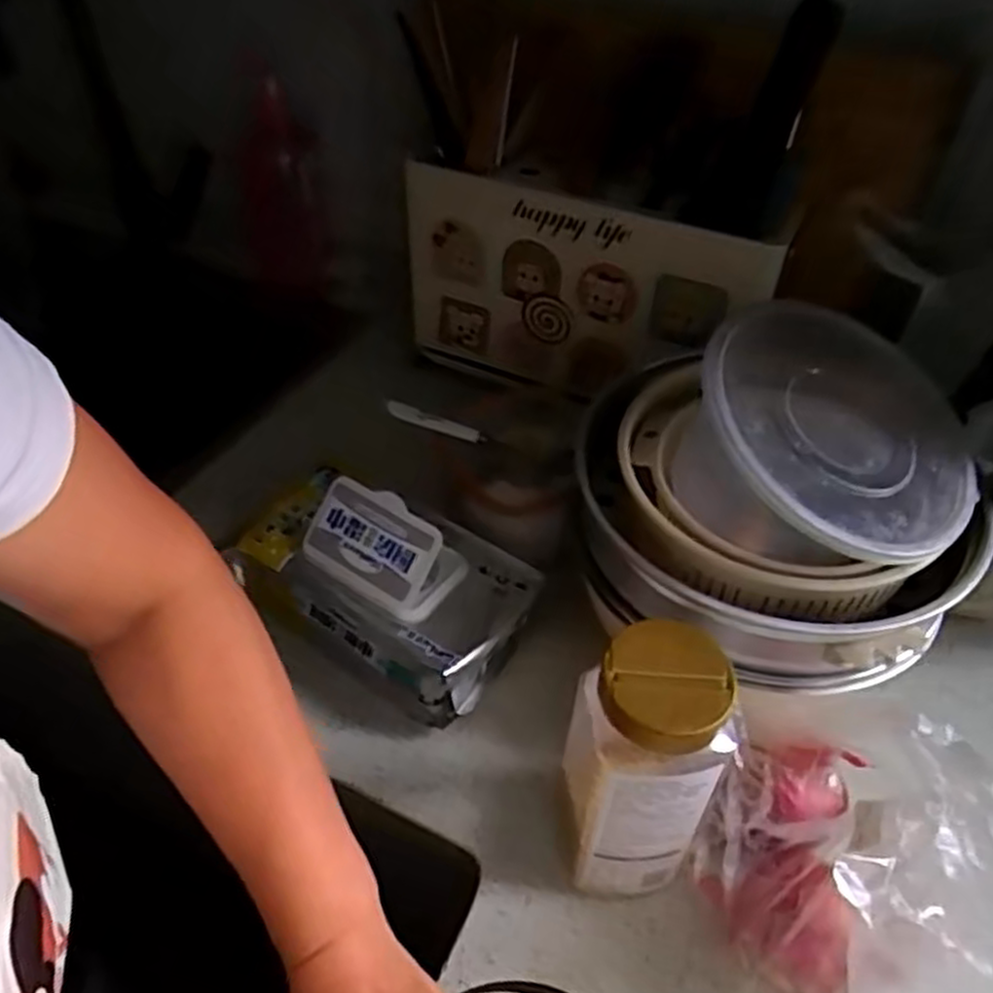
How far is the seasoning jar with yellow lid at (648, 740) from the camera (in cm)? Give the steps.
Edges: (673, 620), (619, 896)
True size ~ 15.8 cm
Apparent size = sqrt((673 - 619)**2 + (896 - 620)**2) = 281 px
Focal length ~ 770 px
Depth = focal length * true size / apparent size = 770 * 15.8 / 281 = 43.3 cm
